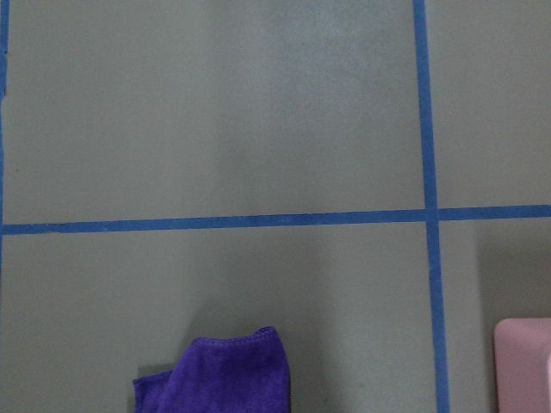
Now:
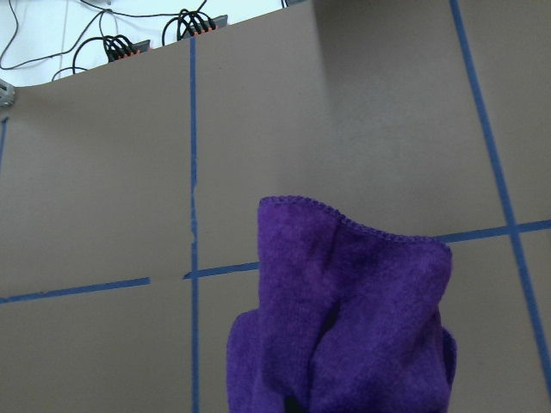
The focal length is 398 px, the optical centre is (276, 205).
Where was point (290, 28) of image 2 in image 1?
out of view
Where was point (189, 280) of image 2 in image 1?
out of view
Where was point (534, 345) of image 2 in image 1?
[428, 368]
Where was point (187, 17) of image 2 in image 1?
out of view
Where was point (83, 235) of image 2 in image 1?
out of view
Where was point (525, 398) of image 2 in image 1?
out of view
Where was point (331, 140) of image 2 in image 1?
[208, 52]
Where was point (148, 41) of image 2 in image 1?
out of view
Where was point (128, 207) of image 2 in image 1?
out of view
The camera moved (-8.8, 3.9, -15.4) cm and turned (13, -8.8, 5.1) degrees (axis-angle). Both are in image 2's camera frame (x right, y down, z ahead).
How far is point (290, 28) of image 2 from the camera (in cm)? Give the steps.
Same point in image 1: out of view, so can't triangulate
Estimated depth: about 61.7 cm
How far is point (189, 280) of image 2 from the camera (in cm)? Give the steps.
Same point in image 1: out of view, so can't triangulate
Estimated depth: about 55.7 cm
